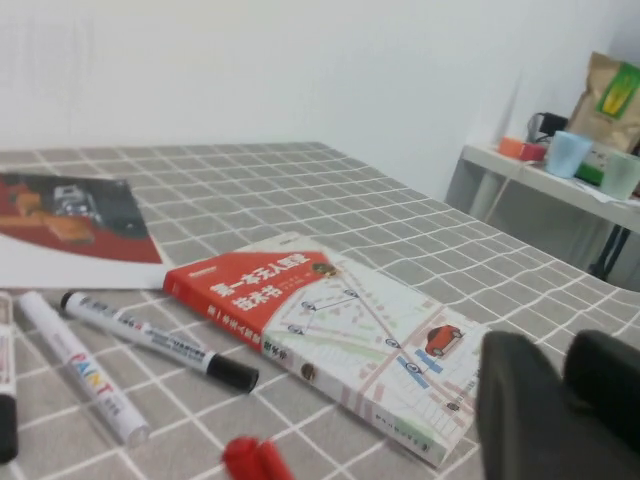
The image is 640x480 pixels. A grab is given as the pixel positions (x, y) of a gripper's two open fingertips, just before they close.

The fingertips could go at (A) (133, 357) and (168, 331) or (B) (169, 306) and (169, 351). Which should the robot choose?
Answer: A

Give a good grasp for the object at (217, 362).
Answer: [[162, 376], [167, 326]]

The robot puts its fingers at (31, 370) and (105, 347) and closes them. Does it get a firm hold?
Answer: Yes

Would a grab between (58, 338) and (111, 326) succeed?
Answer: No

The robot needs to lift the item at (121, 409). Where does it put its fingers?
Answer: [[44, 371], [101, 355]]

